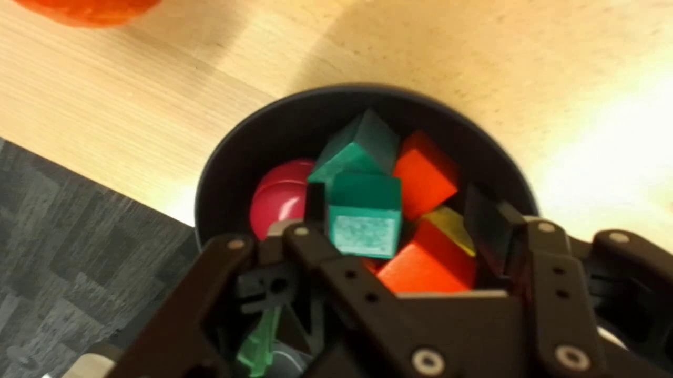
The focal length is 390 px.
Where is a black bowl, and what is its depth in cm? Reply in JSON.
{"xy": [284, 134], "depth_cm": 21.7}
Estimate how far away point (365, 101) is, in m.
0.208
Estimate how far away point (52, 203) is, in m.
1.465
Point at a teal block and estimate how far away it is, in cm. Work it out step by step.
Position in the image: (365, 195)
Edge pixels: (364, 174), (364, 255)
Size in pixels = 255 - 174 = 81 px
Physical size ~ 4.0 cm
Depth = focal length * physical size / size in pixels = 390 * 4.0 / 81 = 19.3 cm
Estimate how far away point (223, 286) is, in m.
0.096
